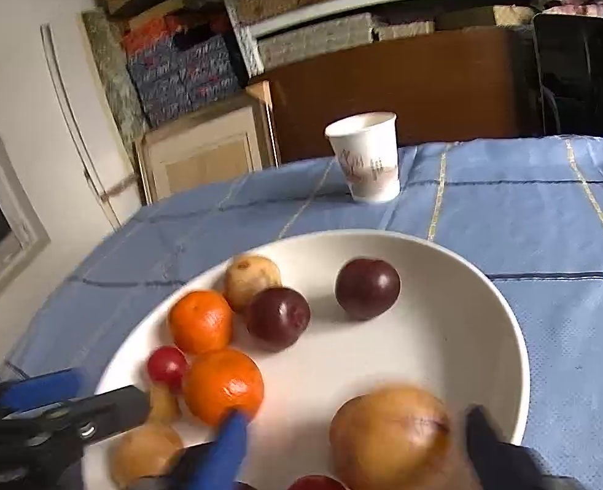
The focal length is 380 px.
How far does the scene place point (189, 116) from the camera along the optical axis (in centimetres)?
143.7

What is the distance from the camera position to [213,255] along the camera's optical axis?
41.3 centimetres

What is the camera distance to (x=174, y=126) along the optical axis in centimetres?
145.4

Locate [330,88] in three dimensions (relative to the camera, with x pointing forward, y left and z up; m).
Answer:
(1.172, -0.079, 0.520)

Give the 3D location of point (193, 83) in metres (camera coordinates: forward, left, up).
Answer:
(1.425, 0.456, 0.677)

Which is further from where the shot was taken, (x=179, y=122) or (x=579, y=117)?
(x=179, y=122)

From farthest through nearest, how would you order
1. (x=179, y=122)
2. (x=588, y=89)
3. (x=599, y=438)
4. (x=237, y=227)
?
(x=179, y=122) → (x=588, y=89) → (x=237, y=227) → (x=599, y=438)

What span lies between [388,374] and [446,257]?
0.081 metres

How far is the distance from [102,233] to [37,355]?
46.34 inches

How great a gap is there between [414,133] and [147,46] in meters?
1.187

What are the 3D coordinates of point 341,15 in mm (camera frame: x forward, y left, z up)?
(1103, -98, 783)

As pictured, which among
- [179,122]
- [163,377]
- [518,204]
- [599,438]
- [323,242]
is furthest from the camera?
[179,122]

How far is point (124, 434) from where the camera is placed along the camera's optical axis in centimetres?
17.2

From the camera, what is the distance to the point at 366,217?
1.226 feet

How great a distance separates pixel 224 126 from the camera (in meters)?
1.313

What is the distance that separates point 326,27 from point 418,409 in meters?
1.280

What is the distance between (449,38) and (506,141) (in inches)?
29.56

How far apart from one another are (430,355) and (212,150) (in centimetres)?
130.0

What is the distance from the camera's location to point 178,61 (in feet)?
4.577

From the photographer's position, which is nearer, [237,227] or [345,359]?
[345,359]

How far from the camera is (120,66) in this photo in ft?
4.722

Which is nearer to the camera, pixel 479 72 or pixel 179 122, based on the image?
pixel 479 72

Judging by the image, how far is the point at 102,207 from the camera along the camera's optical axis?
1424 mm
